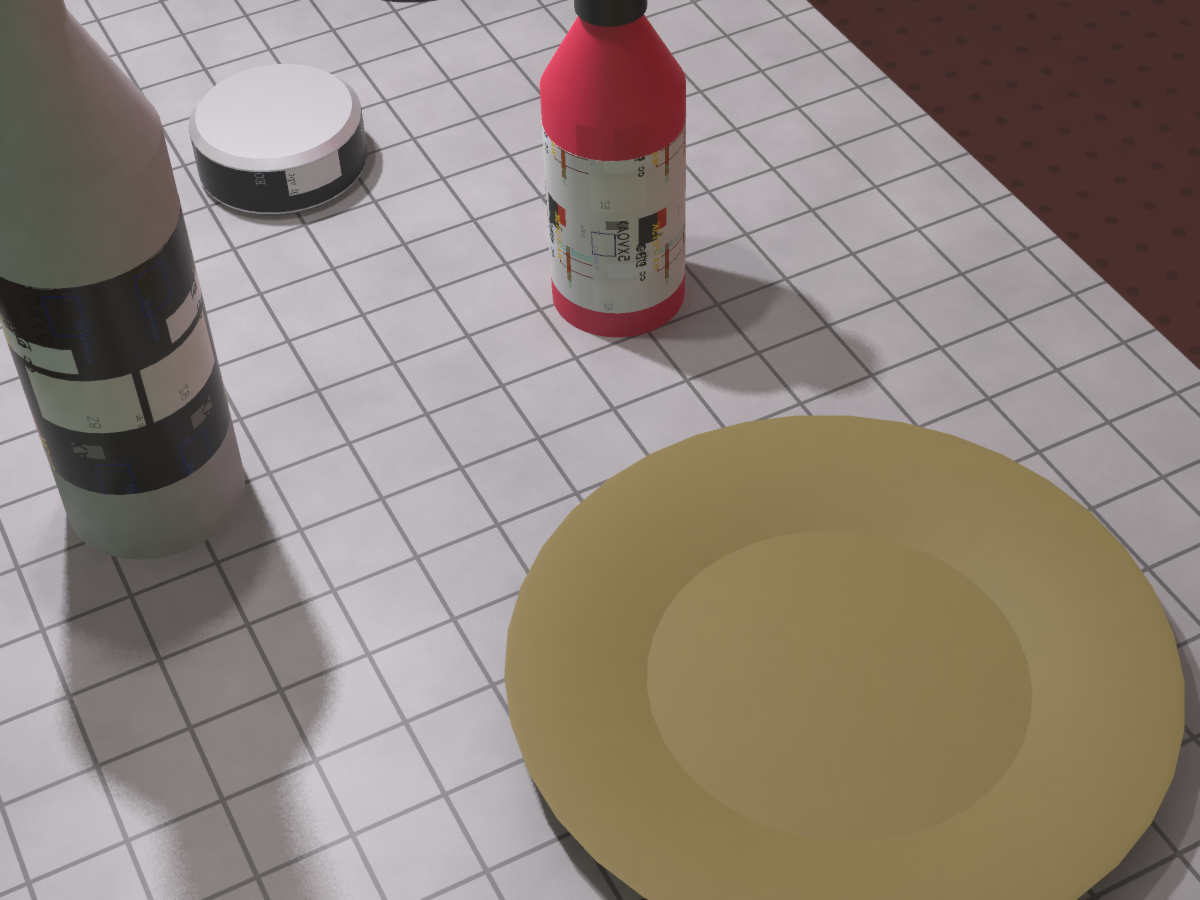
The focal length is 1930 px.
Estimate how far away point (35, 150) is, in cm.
65.3
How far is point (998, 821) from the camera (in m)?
0.690
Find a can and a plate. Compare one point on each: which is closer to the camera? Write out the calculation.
Can: at (278, 139), depth ≈ 93.1 cm
Plate: at (843, 672), depth ≈ 74.2 cm
Compare the depths: 74.2 < 93.1
Answer: plate
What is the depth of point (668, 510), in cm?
79.1
